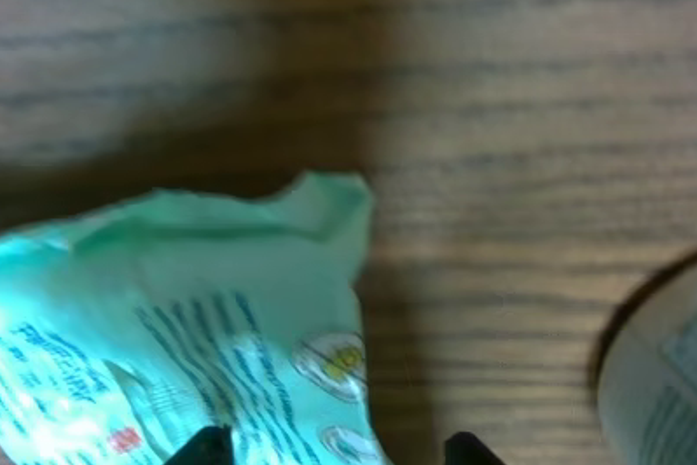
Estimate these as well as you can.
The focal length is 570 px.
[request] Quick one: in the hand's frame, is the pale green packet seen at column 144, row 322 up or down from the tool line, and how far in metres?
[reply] up by 0.022
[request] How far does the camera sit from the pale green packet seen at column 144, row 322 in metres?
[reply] 0.093
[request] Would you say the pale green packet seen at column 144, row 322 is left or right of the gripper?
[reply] left
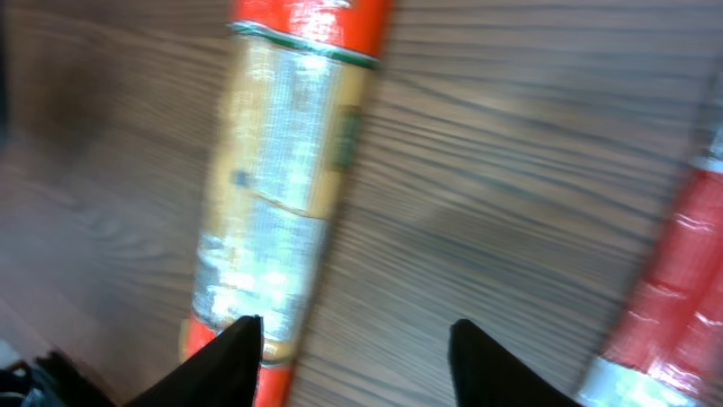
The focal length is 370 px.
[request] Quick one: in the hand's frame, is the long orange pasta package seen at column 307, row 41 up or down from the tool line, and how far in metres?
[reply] up by 0.069
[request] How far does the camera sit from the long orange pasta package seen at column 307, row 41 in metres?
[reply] 0.166
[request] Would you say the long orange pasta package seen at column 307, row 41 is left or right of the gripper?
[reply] left
